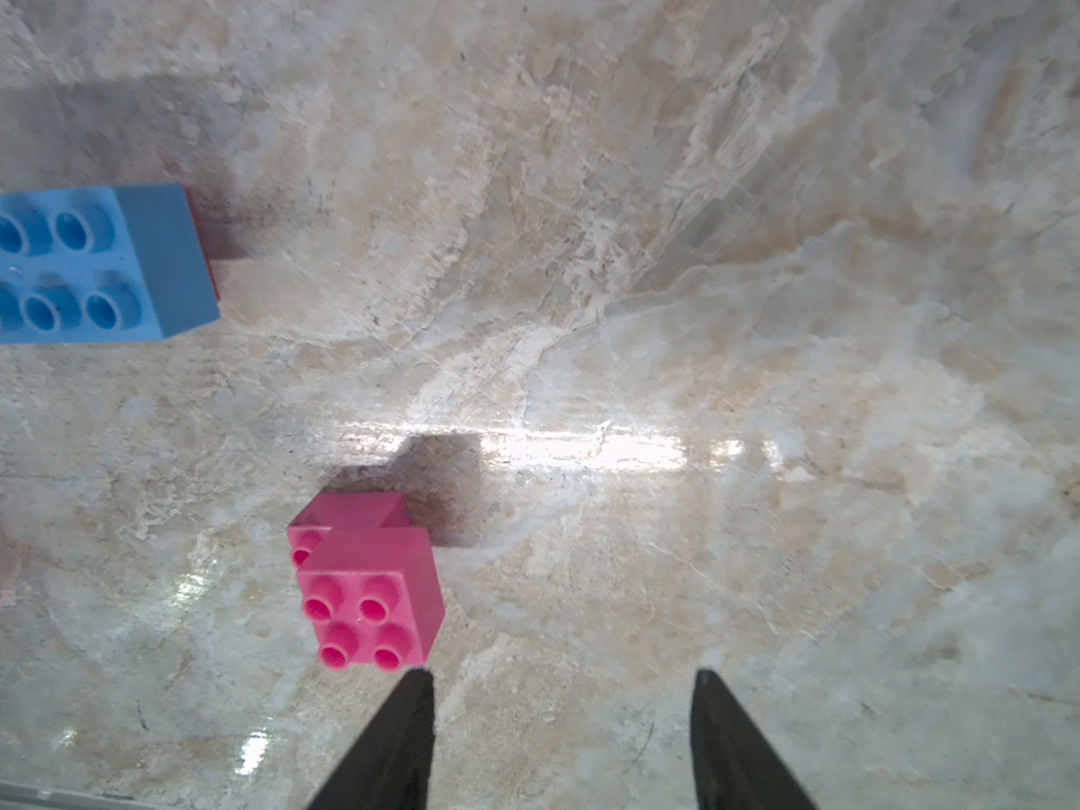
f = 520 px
Prompt: If the red stepped lego assembly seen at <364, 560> is tapped gently on its left side as the camera sees it, so it shifts a bit, are the blue brick seen at <81, 265> and the red stepped lego assembly closer together or further apart afterwards?
Response: further apart

Prompt: Sweeping sideways from the photo's centre, which direction gets you to the red stepped lego assembly before you hit the edge, right or left?
Response: left

Prompt: Zoomed in at the top of this image and scrolling down, which of the blue brick seen at <81, 265> or the small pink brick seen at <338, 509> comes into view first?
Response: the blue brick

Prompt: If you rotated the image a full 360 degrees, which side of the small pink brick seen at <338, 509> would the blue brick seen at <81, 265> be on, left or right?
Response: left

